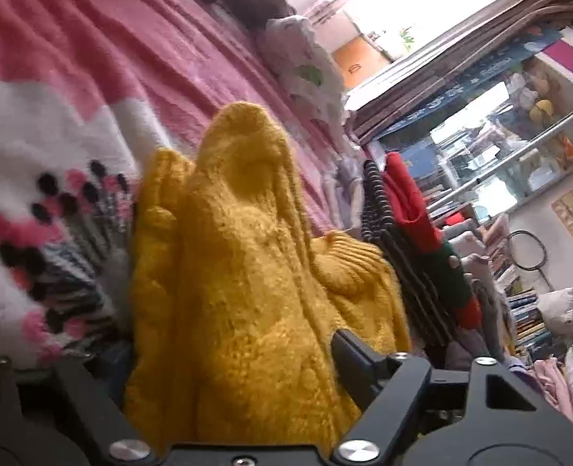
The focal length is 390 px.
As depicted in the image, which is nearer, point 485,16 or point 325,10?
point 485,16

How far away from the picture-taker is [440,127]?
209.8cm

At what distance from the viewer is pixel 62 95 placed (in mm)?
157

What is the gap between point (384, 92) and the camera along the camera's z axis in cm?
214.5

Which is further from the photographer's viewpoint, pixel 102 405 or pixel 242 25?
pixel 242 25

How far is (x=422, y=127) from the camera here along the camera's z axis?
2.115m

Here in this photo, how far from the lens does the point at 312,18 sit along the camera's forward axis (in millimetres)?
3075

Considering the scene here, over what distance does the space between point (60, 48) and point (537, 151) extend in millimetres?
2023

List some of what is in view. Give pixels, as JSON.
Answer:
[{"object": "bunched mustard-yellow cable-knit sweater", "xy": [243, 276]}]

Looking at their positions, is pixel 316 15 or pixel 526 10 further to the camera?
pixel 316 15

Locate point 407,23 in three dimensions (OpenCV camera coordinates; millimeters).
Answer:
(1151, -1905, 3069)

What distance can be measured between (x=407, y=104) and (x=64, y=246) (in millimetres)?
2319

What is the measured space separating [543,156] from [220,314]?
2.150 m

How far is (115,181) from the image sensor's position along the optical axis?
164 millimetres

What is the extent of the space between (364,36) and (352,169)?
3.334m

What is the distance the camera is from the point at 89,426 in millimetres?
62

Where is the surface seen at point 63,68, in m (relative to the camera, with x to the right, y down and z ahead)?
(-0.115, -0.089, 0.167)

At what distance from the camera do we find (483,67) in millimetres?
1978
